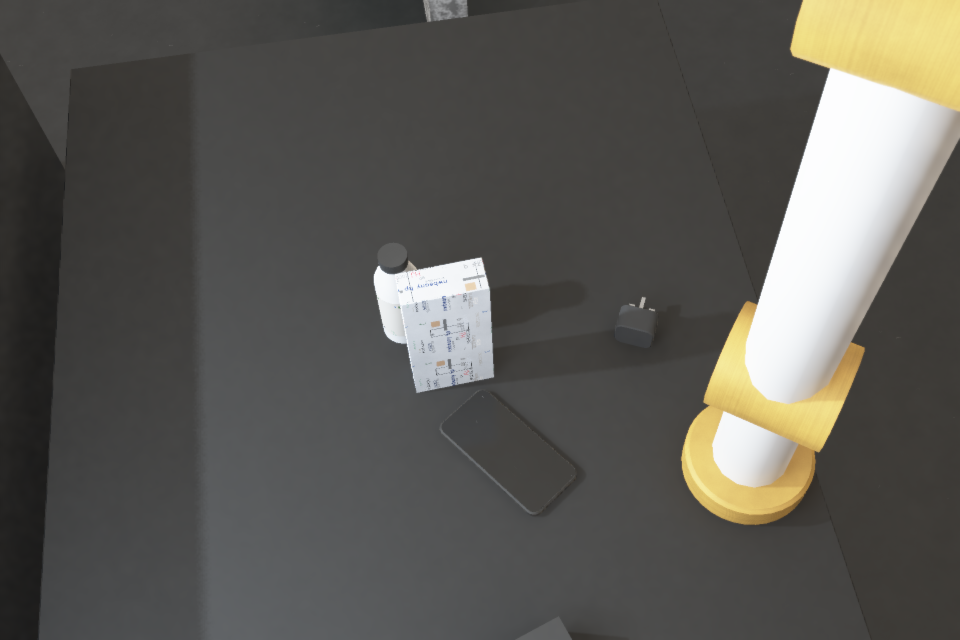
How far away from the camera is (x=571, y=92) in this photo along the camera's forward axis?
4.570 ft

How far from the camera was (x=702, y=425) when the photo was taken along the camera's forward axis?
111.0 centimetres

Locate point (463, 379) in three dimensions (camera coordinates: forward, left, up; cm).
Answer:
(117.5, 1.8, -6.3)

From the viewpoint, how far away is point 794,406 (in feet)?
2.990

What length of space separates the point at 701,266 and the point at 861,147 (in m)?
0.682

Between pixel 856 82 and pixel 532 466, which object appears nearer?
pixel 856 82

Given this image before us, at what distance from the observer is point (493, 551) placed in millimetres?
1085

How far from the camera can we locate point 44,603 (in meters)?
1.073

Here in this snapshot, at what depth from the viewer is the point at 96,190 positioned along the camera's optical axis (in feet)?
4.385

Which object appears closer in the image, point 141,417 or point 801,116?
point 141,417

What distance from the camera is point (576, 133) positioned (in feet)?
4.455

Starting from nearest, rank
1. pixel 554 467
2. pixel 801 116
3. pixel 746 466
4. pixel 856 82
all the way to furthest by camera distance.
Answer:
pixel 856 82 → pixel 746 466 → pixel 554 467 → pixel 801 116

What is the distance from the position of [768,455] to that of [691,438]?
10.7cm

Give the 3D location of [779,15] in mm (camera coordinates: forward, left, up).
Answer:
(2532, -686, 697)

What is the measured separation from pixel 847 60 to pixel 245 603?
0.791 m

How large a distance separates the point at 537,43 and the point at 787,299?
30.49 inches

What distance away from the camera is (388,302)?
3.747 ft
